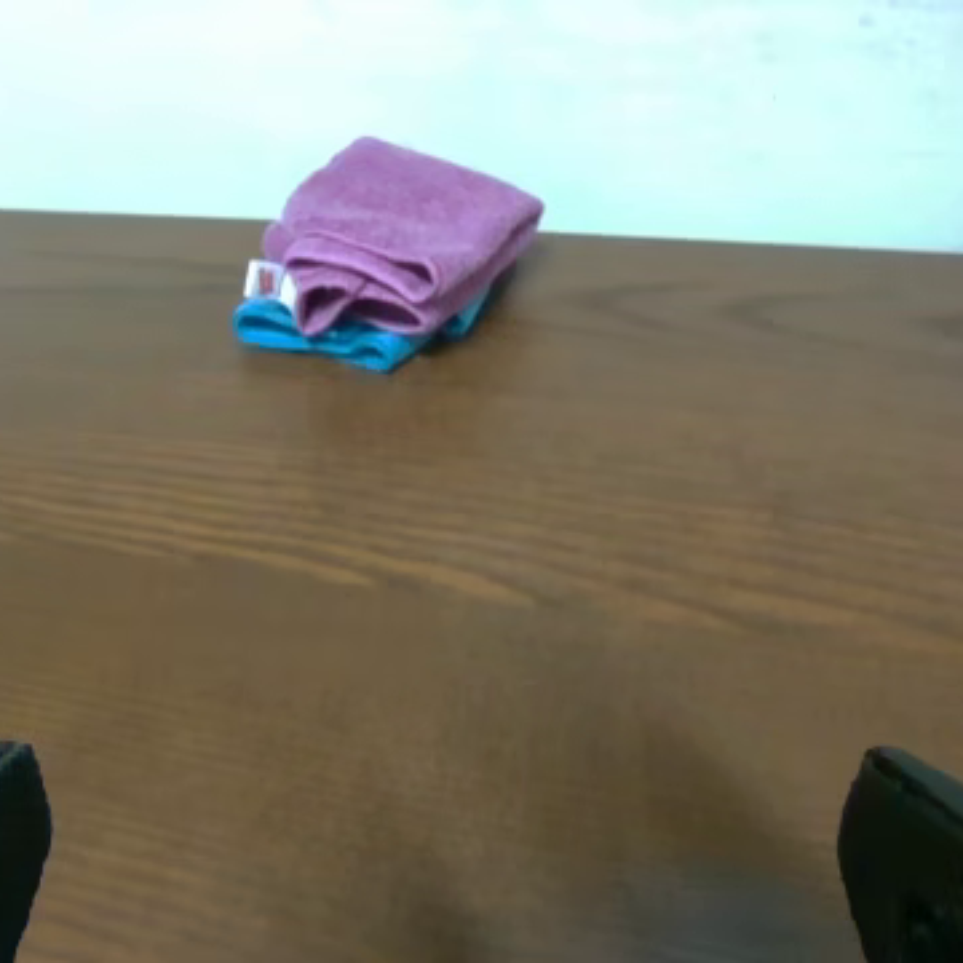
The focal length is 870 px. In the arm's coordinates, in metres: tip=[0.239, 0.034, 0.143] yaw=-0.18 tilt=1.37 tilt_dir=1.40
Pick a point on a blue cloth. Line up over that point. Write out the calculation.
Blue cloth: at (357, 343)
Where the gripper would land: below the image
Gap right in the image ≈ -0.046 m
Gap up in the image ≈ 0.357 m
Image right, in the arm's axes = (cos(yaw), sin(yaw)) = (cos(-0.18), sin(-0.18)) = (0.984, -0.179)
Image up, in the arm's axes = (-sin(yaw), cos(yaw)) = (0.179, 0.984)
Move = gap right × image right + gap up × image up = -0.046 × (0.984, -0.179) + 0.357 × (0.179, 0.984) = (0.019, 0.360) m
Target = tip + move = (0.239, 0.034) + (0.019, 0.360) = (0.258, 0.394) m
Length of the move = √(0.019² + 0.360²) = 0.361 m
Lined up before moving (within 0.02 m)? 0.361 ≥ 0.02, so no
